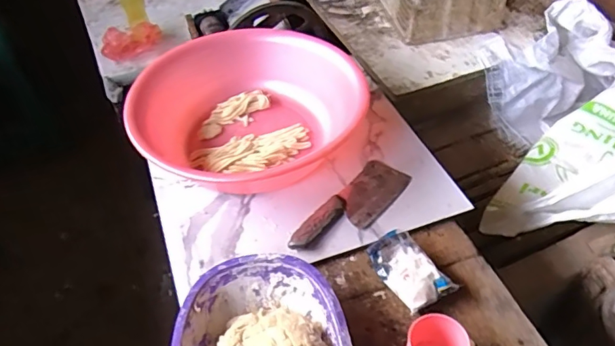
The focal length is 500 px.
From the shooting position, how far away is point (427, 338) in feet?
2.15

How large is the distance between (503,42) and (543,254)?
0.73m

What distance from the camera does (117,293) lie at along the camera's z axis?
1.69 metres

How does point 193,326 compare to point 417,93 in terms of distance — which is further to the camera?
point 417,93

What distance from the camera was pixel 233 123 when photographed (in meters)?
0.98

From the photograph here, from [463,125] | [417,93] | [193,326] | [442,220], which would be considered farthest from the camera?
[463,125]

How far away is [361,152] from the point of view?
93.4 cm

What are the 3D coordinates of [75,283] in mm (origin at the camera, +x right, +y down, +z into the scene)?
(-771, 367, 1659)

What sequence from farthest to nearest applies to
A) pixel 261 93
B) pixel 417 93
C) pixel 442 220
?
pixel 417 93 > pixel 261 93 > pixel 442 220

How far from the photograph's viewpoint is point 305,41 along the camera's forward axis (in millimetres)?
990

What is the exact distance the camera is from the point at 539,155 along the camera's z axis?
1234 mm

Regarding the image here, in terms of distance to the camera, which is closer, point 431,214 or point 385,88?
point 431,214

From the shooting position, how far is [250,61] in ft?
3.31

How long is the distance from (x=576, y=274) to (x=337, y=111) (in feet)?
1.92

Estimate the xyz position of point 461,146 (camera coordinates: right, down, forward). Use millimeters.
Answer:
(457, -77, 1475)

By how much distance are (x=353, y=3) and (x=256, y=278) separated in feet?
4.33

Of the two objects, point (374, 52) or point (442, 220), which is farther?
point (374, 52)

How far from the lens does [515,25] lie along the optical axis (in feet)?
5.28

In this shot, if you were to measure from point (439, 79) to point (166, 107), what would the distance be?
82.4 cm

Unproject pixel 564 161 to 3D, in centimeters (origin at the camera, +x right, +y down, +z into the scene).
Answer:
(63.2, -2.9, 122.7)

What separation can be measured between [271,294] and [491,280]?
33.0 cm

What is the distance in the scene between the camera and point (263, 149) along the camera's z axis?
2.983 feet

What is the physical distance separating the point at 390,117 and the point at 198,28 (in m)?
0.56
